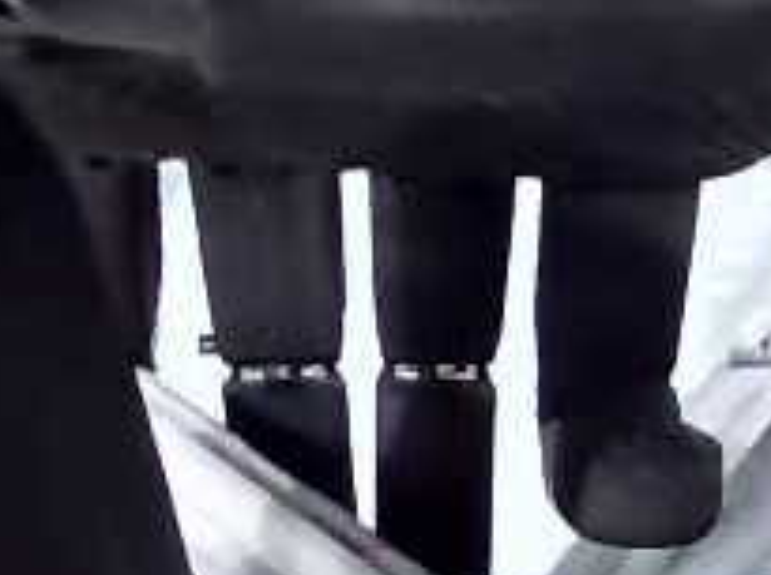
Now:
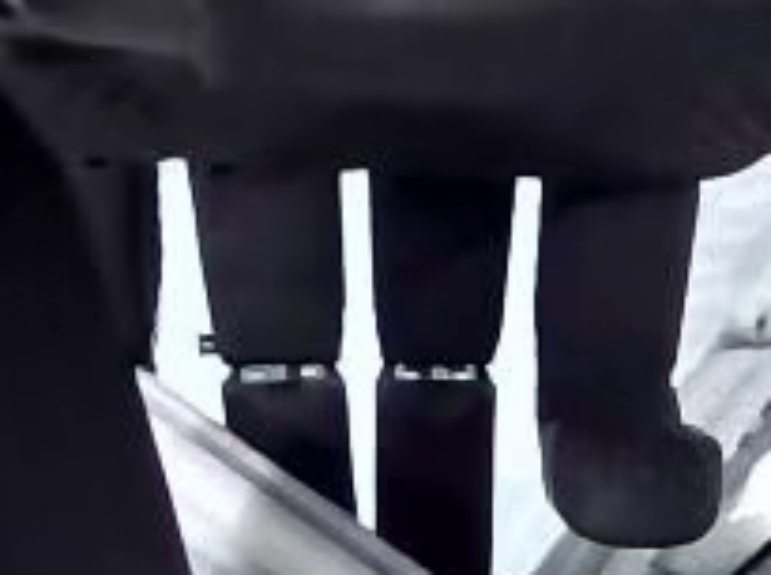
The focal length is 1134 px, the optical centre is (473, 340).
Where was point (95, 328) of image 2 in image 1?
on the gripper
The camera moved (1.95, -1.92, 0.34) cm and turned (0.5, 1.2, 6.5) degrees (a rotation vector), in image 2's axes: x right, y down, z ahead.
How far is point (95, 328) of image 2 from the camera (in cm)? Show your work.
In image 1: it moves with the camera, so can't triangulate
Depth by eye ≈ 6.0 cm
